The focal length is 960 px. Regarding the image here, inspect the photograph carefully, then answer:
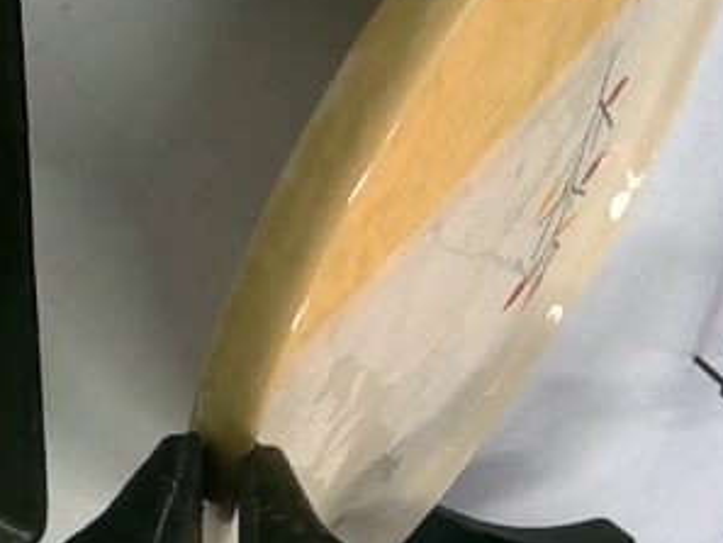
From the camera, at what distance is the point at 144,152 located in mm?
204

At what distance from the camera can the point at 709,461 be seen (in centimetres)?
55.4

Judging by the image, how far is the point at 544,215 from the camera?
26.9 cm

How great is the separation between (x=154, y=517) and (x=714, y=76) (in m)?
0.293

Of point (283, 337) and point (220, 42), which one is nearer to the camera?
point (283, 337)

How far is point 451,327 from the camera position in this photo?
10.39 inches

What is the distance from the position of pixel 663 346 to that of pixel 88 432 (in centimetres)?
28.3

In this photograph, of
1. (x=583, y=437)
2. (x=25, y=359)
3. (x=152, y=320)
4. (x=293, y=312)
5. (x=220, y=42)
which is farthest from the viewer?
(x=583, y=437)

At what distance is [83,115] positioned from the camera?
0.191 metres

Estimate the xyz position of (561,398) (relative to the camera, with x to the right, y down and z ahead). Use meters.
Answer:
(0.079, 0.052, 0.391)

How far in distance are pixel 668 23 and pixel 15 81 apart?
0.171 meters

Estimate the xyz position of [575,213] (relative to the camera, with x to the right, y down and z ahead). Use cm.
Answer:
(6.1, -1.6, 28.4)

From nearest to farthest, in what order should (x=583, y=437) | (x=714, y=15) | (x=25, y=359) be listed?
(x=25, y=359)
(x=714, y=15)
(x=583, y=437)

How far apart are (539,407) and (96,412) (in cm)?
20.6

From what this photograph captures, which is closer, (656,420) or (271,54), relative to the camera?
(271,54)

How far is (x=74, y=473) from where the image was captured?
234mm

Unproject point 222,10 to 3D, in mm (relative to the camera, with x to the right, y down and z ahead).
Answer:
(-29, -54, 201)

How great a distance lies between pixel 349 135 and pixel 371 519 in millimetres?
165

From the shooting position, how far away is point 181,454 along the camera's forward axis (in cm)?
12.9

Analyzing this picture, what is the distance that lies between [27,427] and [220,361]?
7.4cm

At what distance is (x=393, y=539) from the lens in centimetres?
28.2

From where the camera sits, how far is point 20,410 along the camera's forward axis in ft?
0.613

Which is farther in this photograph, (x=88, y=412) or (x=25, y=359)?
(x=88, y=412)
